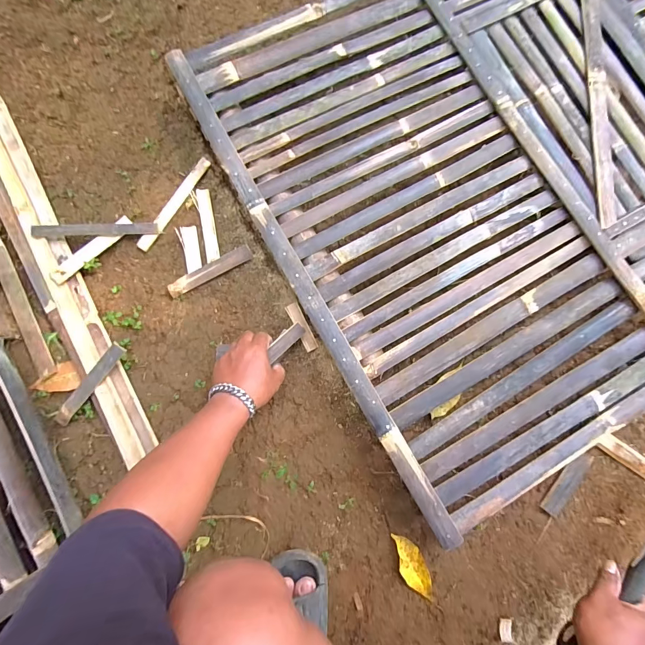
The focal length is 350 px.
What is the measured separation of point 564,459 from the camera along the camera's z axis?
20.63 inches

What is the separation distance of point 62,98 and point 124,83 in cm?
11.7

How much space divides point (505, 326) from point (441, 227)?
192 millimetres

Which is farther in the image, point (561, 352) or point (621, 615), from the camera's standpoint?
point (561, 352)

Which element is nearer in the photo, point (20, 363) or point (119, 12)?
point (20, 363)

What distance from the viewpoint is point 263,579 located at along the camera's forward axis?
0.257 metres

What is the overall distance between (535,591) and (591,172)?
693mm

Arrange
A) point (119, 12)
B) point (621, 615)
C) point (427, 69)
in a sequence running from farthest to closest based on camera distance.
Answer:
point (119, 12) → point (427, 69) → point (621, 615)

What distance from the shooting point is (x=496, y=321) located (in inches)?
21.92

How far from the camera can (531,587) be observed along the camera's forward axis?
544 millimetres

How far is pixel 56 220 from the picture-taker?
24.28 inches

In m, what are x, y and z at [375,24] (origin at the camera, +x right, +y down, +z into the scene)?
(0.097, -0.542, 0.632)

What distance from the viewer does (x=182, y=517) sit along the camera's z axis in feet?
1.116

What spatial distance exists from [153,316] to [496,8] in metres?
0.830

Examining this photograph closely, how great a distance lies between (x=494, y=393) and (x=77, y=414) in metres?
0.662

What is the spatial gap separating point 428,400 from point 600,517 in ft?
1.141

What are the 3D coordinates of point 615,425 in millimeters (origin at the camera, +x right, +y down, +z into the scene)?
(452, 158, 535)

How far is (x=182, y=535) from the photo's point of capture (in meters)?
0.343

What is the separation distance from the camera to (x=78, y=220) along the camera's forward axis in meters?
0.624

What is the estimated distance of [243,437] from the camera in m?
0.571

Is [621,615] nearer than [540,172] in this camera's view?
Yes

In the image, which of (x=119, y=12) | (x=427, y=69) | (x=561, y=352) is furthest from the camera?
(x=119, y=12)

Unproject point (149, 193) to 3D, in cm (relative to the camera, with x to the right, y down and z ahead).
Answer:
(-31.5, -23.4, 63.1)
